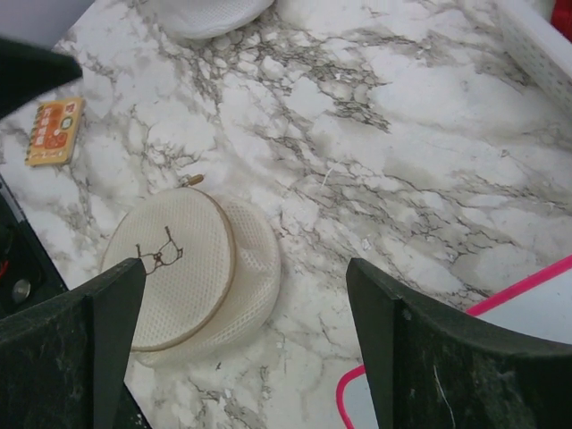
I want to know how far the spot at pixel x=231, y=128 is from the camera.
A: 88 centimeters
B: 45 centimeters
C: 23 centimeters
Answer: B
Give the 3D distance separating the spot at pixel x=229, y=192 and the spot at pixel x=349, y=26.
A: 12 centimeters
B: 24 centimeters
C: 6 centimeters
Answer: B
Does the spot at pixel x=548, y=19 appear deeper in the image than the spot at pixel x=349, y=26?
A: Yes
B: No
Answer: B
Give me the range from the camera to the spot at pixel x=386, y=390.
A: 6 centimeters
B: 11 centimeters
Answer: B
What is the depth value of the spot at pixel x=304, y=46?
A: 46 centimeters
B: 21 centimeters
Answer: A
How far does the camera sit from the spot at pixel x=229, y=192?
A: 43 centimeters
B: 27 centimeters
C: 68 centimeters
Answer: A
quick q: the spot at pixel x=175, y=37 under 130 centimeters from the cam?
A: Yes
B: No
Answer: A
